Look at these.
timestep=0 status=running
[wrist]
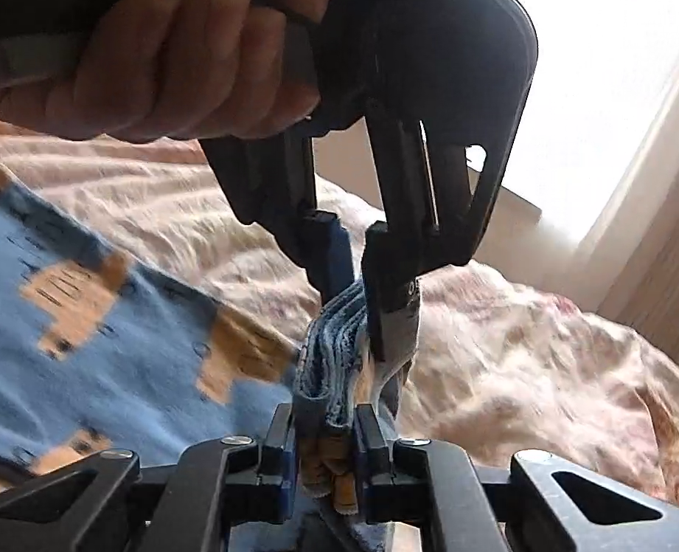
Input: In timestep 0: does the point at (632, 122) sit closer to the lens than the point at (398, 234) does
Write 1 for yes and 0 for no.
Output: 0
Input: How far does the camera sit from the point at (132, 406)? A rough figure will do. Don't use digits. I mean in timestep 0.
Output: Two hundred nine millimetres
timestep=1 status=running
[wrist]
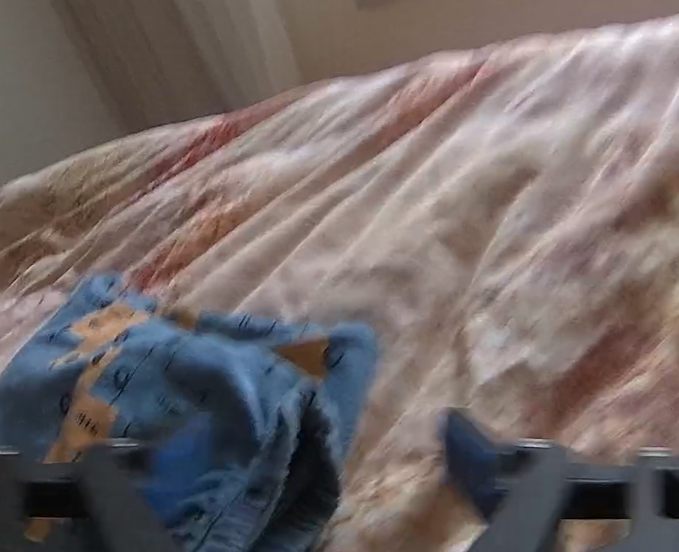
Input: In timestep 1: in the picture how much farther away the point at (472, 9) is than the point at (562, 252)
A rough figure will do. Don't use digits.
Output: One thousand two hundred forty-nine millimetres
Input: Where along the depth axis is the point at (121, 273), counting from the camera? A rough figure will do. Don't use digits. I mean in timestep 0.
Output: Two hundred eighty-eight millimetres
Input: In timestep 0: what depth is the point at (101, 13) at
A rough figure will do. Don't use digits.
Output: Ninety-one millimetres
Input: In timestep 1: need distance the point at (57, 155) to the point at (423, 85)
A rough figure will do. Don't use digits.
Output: Two thousand one hundred seventy millimetres
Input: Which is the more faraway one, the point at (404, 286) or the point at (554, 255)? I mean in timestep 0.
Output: The point at (554, 255)
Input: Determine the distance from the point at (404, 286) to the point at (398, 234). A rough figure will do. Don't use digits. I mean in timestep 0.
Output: Twenty millimetres
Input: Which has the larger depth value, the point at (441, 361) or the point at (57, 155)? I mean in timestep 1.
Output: The point at (57, 155)
